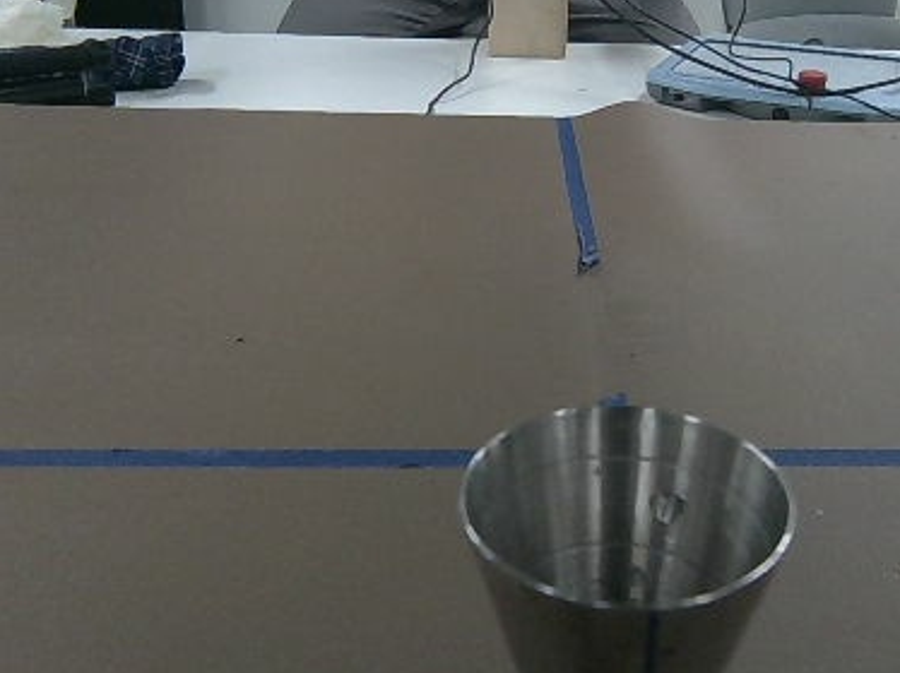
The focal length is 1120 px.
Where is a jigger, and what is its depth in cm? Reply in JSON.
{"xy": [629, 529], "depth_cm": 18.1}
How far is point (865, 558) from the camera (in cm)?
33.3
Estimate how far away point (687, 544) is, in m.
0.177
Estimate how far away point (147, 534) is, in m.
0.331
